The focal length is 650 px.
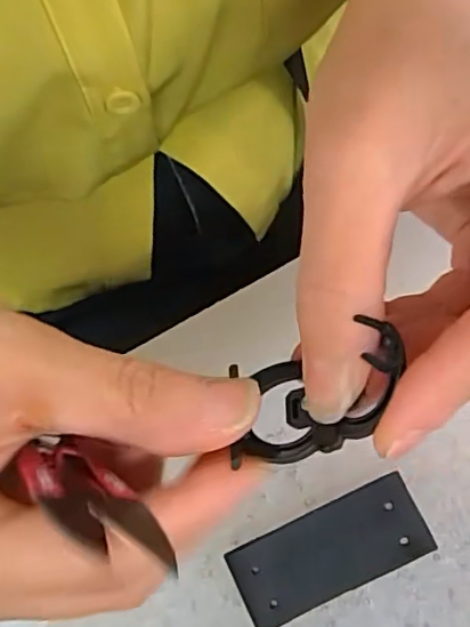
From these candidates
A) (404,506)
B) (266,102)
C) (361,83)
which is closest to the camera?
(361,83)

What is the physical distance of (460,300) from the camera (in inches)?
6.22

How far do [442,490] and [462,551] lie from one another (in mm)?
19

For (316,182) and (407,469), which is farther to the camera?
(407,469)

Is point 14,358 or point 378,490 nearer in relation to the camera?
point 14,358

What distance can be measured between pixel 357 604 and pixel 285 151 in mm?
240

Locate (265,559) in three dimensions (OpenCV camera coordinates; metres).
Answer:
(0.010, 0.076, 0.195)

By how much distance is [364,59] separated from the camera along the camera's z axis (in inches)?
5.73

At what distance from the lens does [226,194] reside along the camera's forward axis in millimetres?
342

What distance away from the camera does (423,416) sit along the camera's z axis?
0.126 meters

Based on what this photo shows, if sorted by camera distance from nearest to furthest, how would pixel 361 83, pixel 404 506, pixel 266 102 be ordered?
pixel 361 83 → pixel 404 506 → pixel 266 102

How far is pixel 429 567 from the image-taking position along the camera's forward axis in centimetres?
19.1

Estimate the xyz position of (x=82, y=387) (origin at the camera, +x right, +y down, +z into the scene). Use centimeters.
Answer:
(-3.3, 1.7, 14.7)

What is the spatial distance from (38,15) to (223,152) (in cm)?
12.5

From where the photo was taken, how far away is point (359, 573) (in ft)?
0.632

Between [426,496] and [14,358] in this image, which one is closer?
[14,358]

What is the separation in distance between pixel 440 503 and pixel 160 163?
8.51 inches

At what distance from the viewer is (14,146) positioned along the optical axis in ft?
0.864

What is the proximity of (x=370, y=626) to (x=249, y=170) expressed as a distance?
0.232 metres

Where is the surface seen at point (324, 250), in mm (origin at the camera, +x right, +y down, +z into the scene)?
(20, -13, 140)

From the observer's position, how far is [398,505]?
195 mm

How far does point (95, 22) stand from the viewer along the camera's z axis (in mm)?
225
